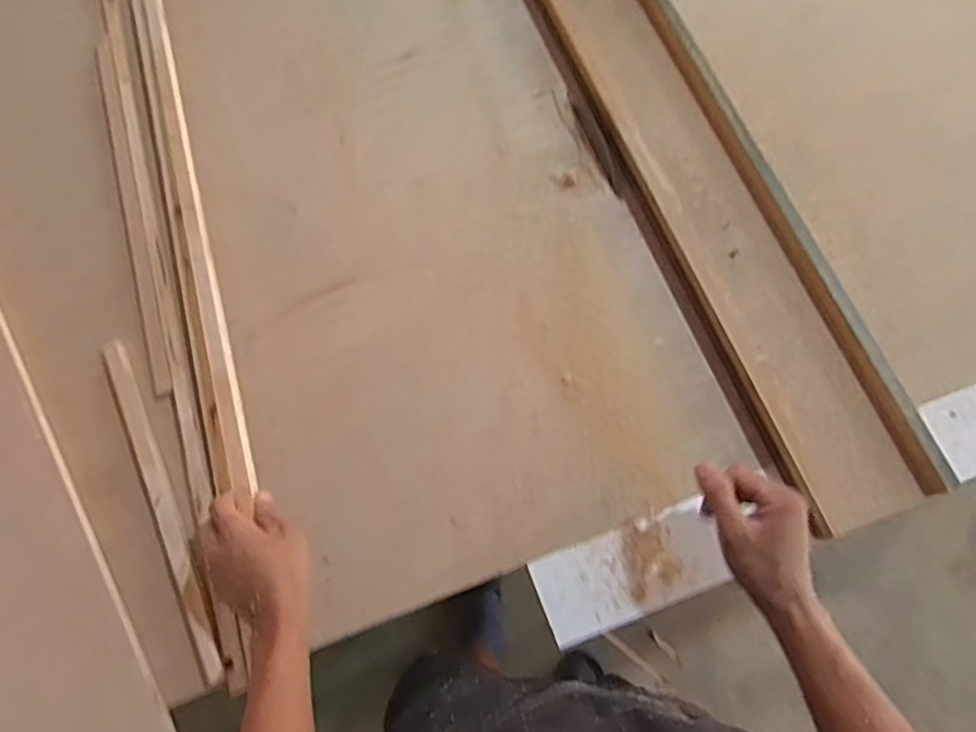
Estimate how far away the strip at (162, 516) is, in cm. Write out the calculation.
Opposite edges: (112, 343), (221, 684)
Physical span ≈ 37.3 cm
Apparent span = √((221 − 112)² + (684 − 343)²) = 358 px
Focal length ≈ 660 px
Distance from the camera = focal length × physical span / apparent span = 660 × 37.3 / 358 = 68.8 cm
